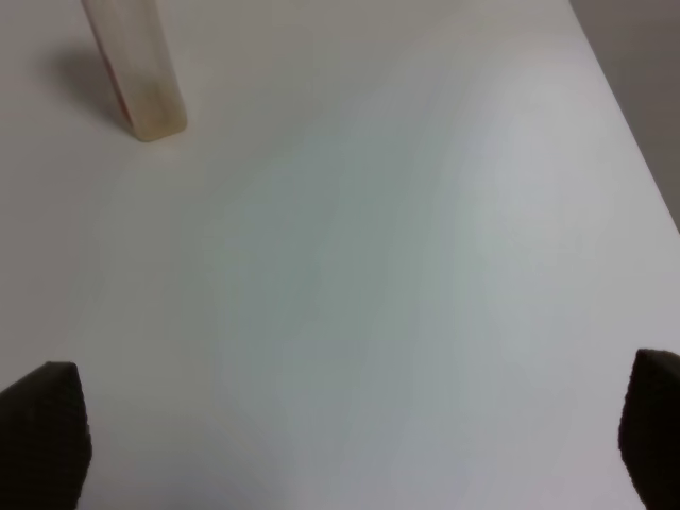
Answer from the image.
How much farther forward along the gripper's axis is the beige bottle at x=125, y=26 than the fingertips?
33.4 centimetres

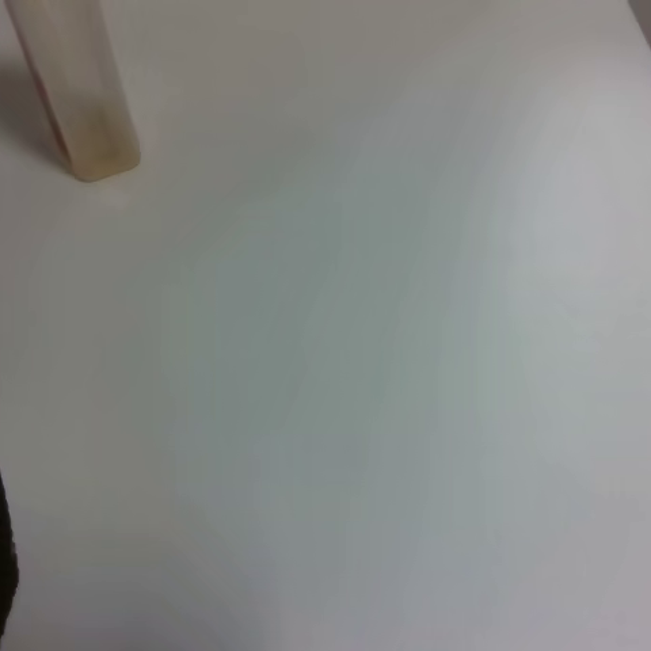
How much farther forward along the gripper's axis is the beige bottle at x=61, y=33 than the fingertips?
33.3 centimetres

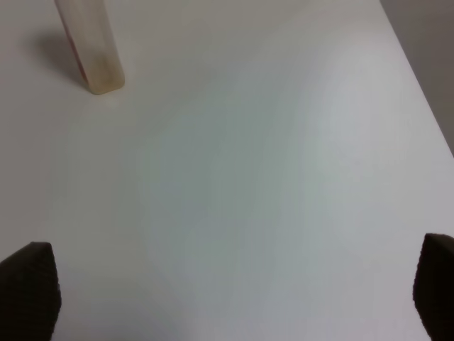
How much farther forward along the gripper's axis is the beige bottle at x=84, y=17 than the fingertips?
33.4 centimetres

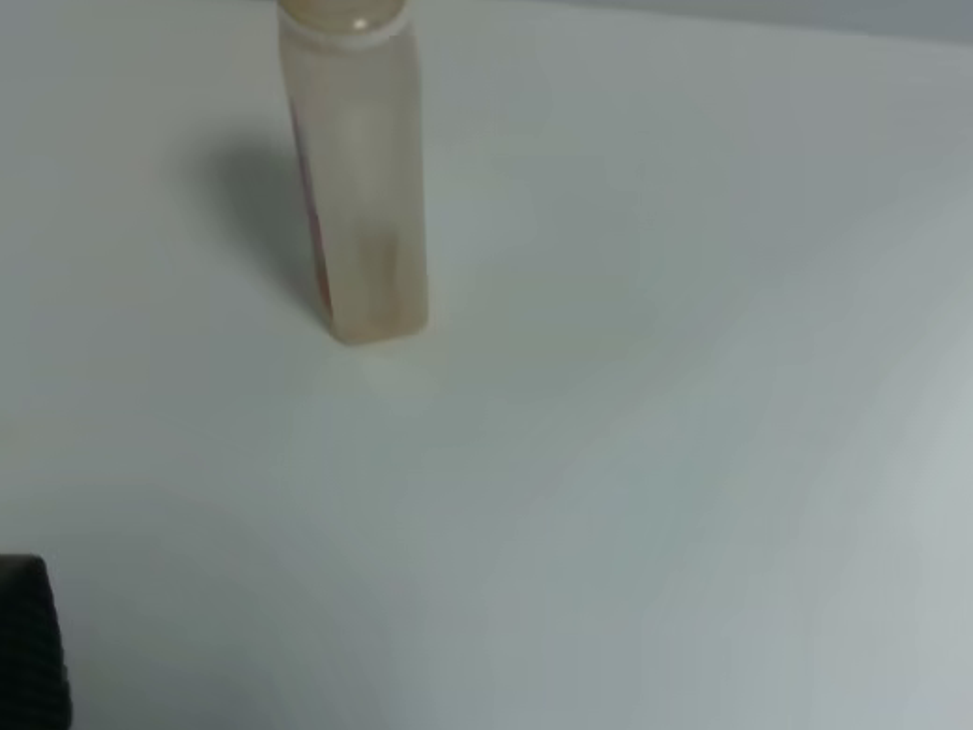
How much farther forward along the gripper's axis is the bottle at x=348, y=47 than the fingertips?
25.4 centimetres

